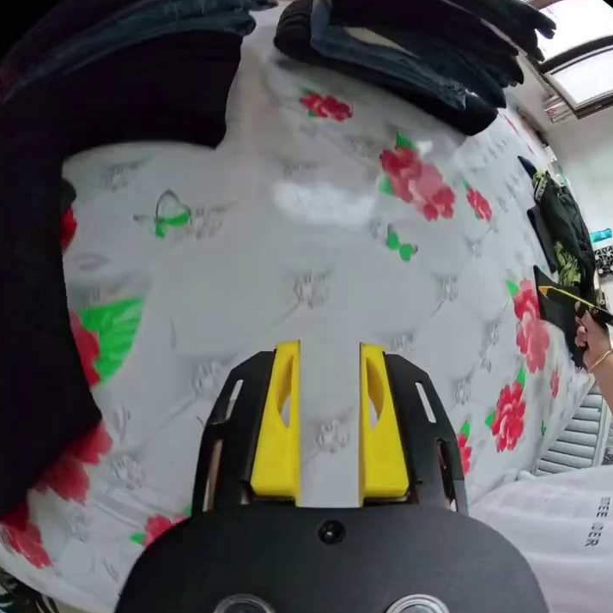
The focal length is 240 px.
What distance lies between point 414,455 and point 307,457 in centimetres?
15.7

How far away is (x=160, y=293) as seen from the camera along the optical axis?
18.2cm

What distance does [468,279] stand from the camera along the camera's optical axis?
11.79 inches

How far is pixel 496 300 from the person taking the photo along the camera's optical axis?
316mm

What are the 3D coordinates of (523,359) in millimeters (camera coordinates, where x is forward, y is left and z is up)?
(317, -390, -81)

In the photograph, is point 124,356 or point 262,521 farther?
point 124,356

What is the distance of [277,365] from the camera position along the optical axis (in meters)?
0.10

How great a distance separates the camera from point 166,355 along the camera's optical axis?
0.17 meters

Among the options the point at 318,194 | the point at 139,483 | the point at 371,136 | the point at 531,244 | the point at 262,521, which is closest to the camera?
the point at 262,521

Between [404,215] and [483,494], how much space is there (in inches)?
17.19

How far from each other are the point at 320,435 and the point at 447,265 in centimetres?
26.5

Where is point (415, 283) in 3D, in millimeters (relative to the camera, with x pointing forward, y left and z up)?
(263, -125, 29)

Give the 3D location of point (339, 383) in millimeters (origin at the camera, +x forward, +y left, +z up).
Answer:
(210, -29, -69)

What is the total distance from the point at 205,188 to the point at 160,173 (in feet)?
0.17

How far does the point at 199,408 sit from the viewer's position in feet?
0.56

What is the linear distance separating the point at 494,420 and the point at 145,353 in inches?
17.46

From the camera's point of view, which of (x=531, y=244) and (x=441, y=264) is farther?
(x=531, y=244)

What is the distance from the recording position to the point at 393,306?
24.6 cm

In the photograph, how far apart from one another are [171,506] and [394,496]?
202 mm

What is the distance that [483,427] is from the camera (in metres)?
0.26

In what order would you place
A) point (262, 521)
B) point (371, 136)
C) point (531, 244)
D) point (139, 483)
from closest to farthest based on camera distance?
point (262, 521) < point (139, 483) < point (371, 136) < point (531, 244)

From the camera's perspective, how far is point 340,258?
0.24 m

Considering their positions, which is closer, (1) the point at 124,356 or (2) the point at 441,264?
(1) the point at 124,356
